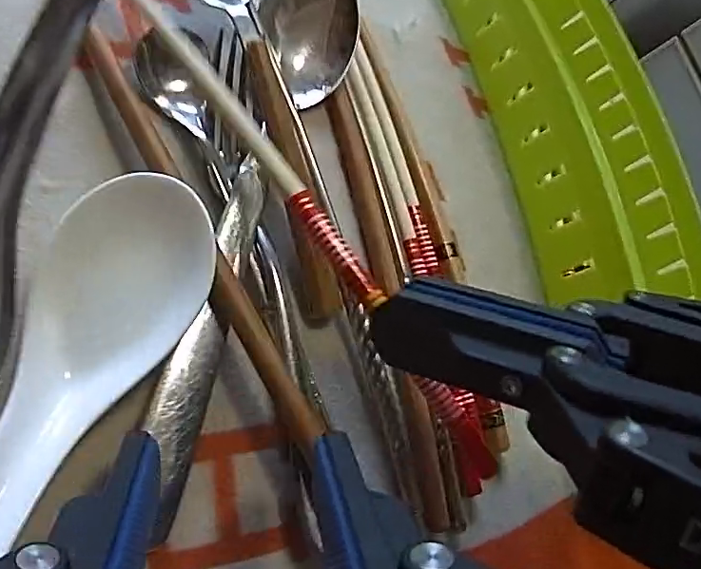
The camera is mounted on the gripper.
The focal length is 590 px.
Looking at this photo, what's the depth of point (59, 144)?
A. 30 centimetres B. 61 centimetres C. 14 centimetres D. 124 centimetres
C.
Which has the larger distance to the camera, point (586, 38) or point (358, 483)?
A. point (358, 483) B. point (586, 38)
B.
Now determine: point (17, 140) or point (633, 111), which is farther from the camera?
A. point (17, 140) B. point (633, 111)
B.
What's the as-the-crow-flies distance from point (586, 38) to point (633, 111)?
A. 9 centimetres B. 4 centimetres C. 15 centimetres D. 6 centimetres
D.
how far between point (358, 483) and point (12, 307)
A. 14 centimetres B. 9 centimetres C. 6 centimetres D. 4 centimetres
B.
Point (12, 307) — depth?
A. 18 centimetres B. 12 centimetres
B.
